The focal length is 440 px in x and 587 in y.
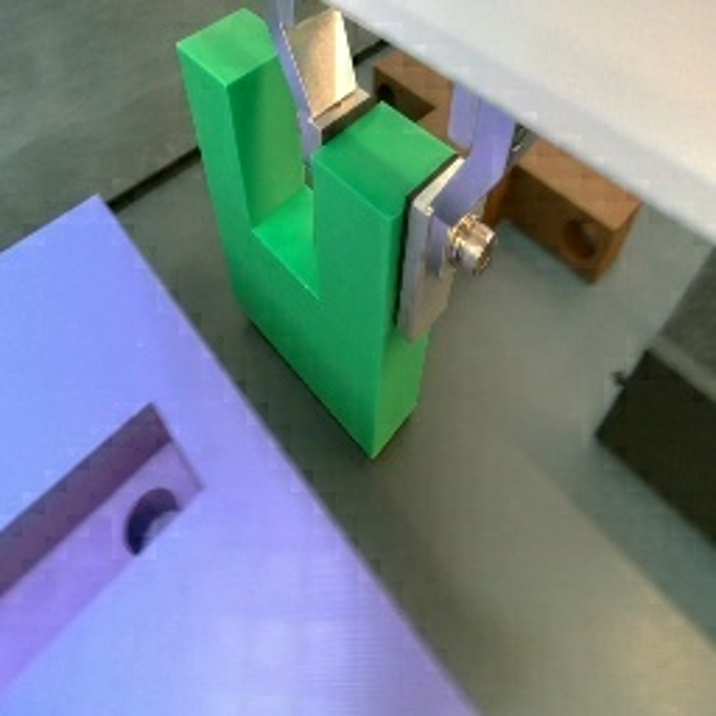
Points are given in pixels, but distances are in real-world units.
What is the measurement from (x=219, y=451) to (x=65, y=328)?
77 millimetres

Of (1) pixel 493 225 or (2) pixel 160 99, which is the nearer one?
(1) pixel 493 225

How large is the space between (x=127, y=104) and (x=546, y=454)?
0.951 feet

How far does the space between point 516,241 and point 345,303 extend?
14.9 cm

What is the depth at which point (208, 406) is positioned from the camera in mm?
145

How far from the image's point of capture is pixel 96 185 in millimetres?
272

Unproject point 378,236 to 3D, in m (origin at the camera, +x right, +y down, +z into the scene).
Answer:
(0.008, -0.026, 0.122)

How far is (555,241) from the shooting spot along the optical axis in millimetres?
245

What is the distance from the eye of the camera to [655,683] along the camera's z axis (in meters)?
0.150

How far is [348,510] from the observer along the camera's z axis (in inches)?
7.21

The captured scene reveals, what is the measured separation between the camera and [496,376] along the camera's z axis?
0.213m

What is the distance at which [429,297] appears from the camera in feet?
0.444

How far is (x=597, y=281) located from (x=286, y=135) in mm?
178

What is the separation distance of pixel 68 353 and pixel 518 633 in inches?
7.13

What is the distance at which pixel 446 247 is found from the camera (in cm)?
11.7

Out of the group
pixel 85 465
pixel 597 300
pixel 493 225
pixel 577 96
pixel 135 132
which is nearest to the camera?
pixel 577 96

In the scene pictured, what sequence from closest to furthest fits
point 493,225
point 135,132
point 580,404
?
point 580,404 < point 493,225 < point 135,132

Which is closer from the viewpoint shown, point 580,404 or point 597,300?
point 580,404

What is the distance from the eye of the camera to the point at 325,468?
0.192m

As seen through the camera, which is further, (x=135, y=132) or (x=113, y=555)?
(x=135, y=132)

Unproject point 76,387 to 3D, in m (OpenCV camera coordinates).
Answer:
(-0.094, 0.007, 0.150)

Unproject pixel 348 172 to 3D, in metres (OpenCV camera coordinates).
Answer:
(0.000, -0.040, 0.125)

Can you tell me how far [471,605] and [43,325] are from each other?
0.180 meters
